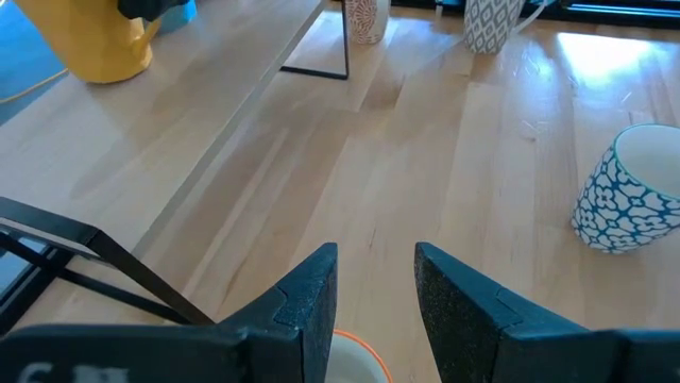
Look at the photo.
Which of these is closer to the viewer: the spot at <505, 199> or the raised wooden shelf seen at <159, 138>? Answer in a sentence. The spot at <505, 199> and the raised wooden shelf seen at <159, 138> differ in depth, and the closer of them is the raised wooden shelf seen at <159, 138>.
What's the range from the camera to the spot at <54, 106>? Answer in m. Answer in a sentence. The range from the camera to the spot at <54, 106> is 0.30 m.
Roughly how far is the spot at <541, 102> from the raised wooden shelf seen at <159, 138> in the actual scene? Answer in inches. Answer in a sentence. Measured in 3D, the distance from the spot at <541, 102> to the raised wooden shelf seen at <159, 138> is 19 in.
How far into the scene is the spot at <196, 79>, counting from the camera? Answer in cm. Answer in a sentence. Measured from the camera, the spot at <196, 79> is 31 cm away.
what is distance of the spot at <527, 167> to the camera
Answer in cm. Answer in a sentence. The z-distance from the camera to the spot at <527, 167> is 41 cm.
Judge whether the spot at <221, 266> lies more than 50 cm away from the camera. Nope.
